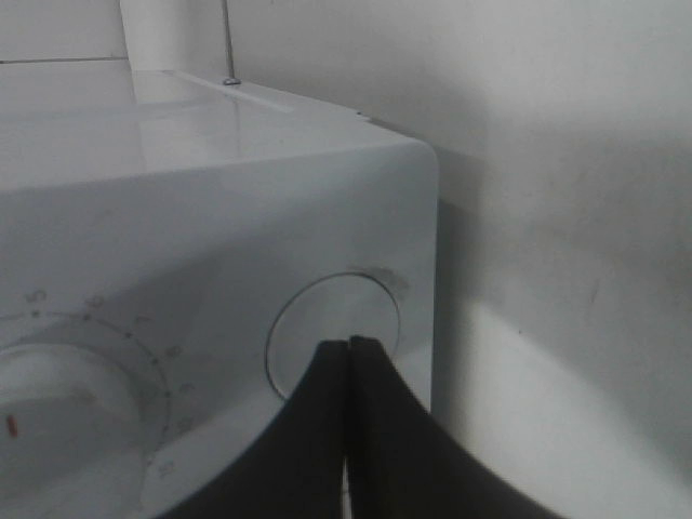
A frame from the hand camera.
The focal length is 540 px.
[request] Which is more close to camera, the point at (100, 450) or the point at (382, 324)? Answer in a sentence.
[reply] Of the point at (100, 450) and the point at (382, 324), the lower depth value goes to the point at (100, 450).
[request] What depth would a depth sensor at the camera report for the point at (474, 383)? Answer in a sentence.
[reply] The point at (474, 383) sits 15.3 centimeters from the camera.
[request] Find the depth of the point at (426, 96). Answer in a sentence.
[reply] The point at (426, 96) is at a depth of 15.1 centimeters.
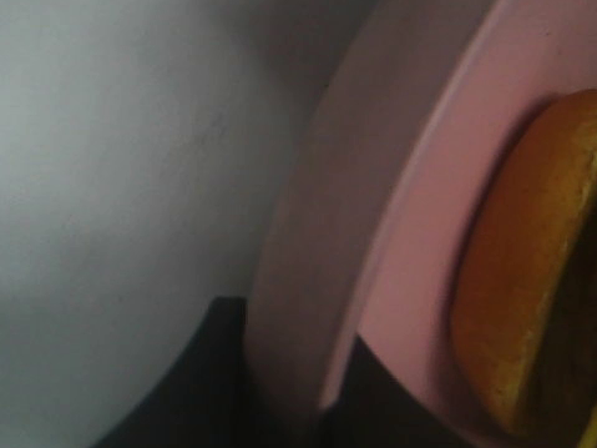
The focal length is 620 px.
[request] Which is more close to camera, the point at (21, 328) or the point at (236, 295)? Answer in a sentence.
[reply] Of the point at (21, 328) and the point at (236, 295), the lower depth value goes to the point at (21, 328).
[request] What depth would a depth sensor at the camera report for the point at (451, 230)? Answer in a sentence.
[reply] The point at (451, 230) sits 15.1 centimeters from the camera.
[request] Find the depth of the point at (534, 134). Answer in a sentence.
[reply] The point at (534, 134) is at a depth of 15.6 centimeters.
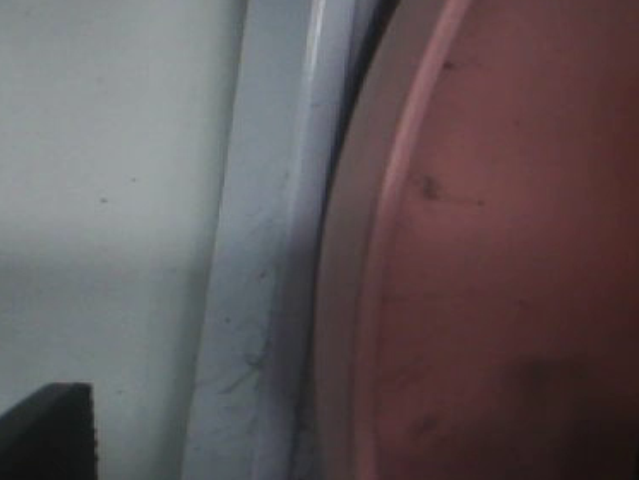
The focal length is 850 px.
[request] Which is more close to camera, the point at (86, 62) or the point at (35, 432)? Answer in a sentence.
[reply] Of the point at (86, 62) and the point at (35, 432), the lower depth value goes to the point at (35, 432).
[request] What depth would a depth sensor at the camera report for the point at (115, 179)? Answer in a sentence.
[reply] The point at (115, 179) sits 16.9 centimeters from the camera.
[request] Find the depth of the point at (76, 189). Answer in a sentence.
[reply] The point at (76, 189) is at a depth of 16.5 centimeters.
